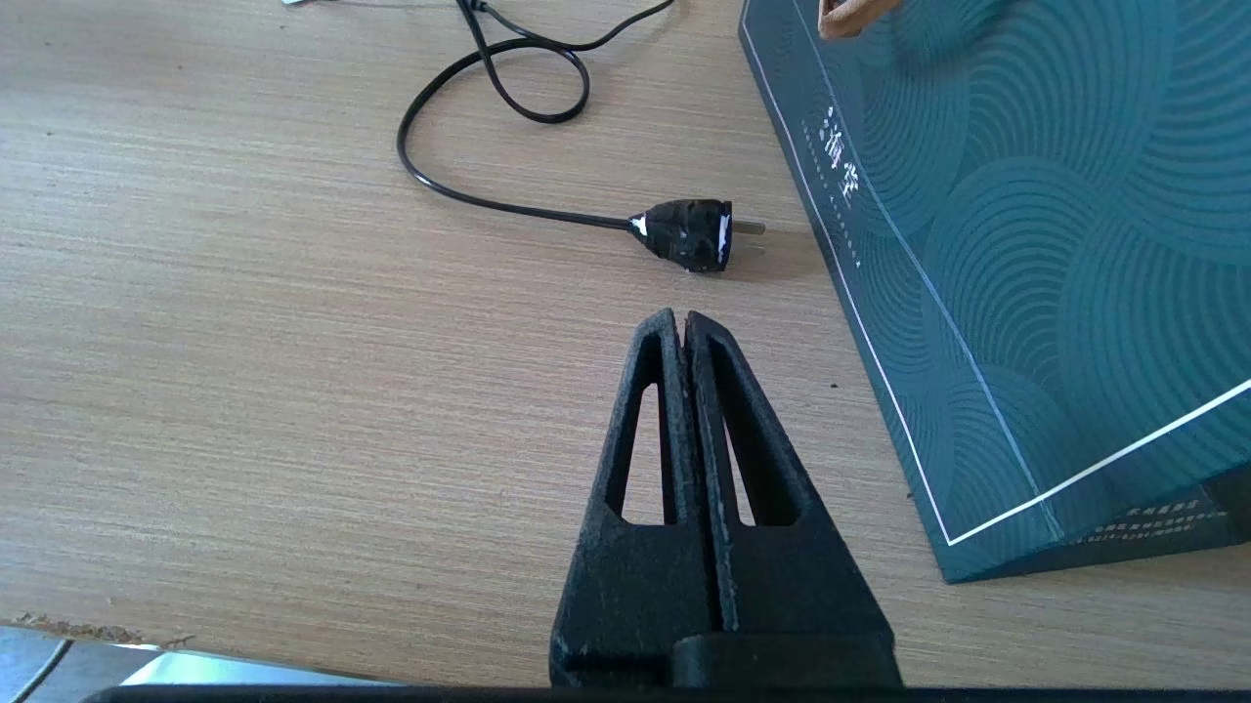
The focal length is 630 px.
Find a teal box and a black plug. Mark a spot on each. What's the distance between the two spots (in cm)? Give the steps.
Teal box: pixel (1013, 133), depth ≈ 16.9 cm
Black plug: pixel (688, 227), depth ≈ 26.9 cm
Gap in the image plane ≈ 7.9 cm
Depth gap = 26.9 - 16.9 = 10.0 cm
Total distance = √(gap in the image plane² + depth gap²) = √(7.9² + 10.0²) = 12.7 cm
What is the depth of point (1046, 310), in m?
0.17
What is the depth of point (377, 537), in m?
0.22
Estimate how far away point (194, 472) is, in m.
0.23
